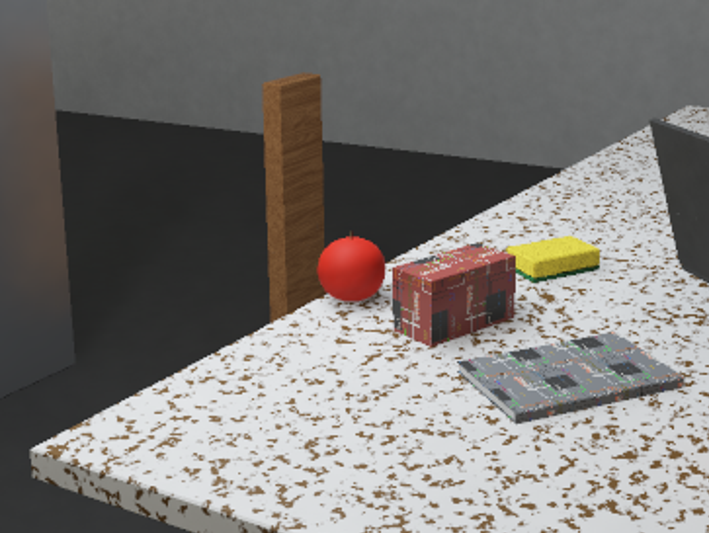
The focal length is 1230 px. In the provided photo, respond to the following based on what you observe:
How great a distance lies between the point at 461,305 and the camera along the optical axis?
51.54 inches

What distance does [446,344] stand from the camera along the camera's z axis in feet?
4.275

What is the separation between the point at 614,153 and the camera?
2.068 m

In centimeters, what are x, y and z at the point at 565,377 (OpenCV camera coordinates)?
(20.5, 10.9, 118.8)

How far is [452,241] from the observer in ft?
5.353

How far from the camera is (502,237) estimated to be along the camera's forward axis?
1.643 meters

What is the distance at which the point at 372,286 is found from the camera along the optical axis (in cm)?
140.2

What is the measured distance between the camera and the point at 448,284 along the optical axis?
1.288m

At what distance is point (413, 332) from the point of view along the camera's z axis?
131.5 cm

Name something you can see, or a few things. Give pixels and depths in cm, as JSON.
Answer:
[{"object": "sponge", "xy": [555, 258], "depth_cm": 147.4}, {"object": "book", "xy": [567, 377], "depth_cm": 118.8}, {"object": "box", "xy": [454, 293], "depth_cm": 129.7}]

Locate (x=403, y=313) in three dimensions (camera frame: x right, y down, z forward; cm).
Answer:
(5.3, 5.0, 132.1)
